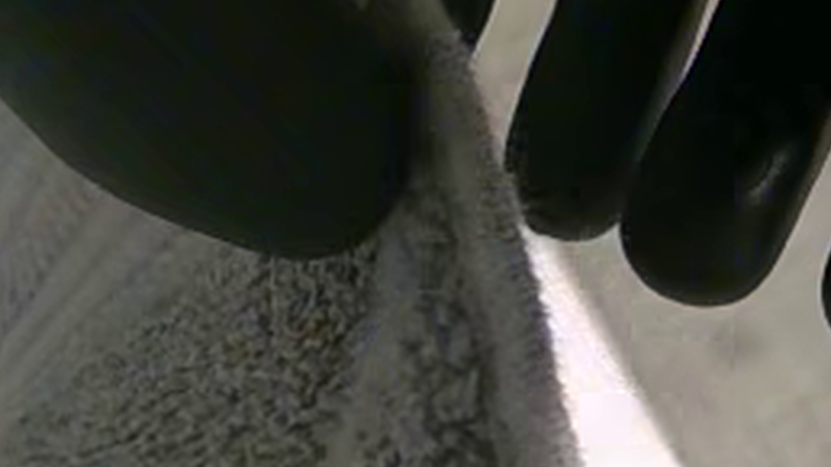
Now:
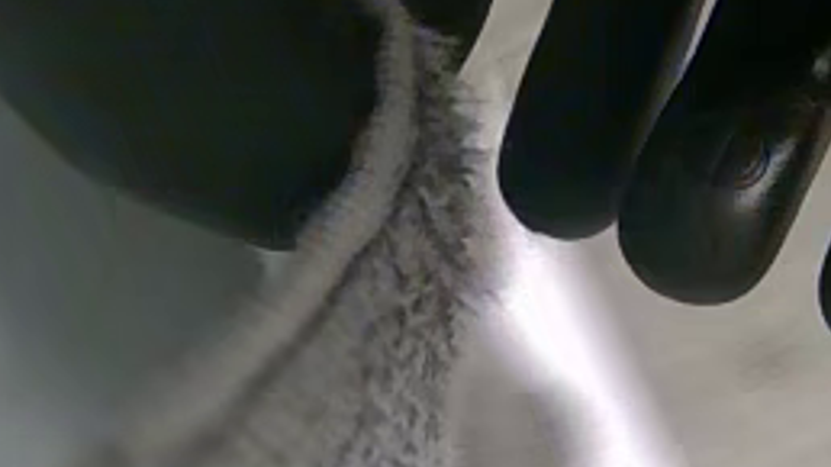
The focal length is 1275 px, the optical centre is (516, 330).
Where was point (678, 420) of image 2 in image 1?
[665, 403]
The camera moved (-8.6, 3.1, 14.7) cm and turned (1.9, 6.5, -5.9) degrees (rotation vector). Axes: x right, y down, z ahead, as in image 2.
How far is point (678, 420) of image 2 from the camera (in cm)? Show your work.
Same point in image 1: (665, 403)
Lens distortion: small
With the camera's turn undone = (665, 403) rotated by (-1.9, -6.5, 5.9) degrees = (510, 452)
Shift in x = 510 - 678 = -168 px
Pixels from centre = 510 - 516 = -6 px
Depth = (focal length * move right - pixels from centre * move ahead) / shift = (1275 * (-8.6) - (-6) * 14.7) / (-168) = (-10965 - (-88.2)) / (-168) = -10876.8 / (-168) = 64.7 cm
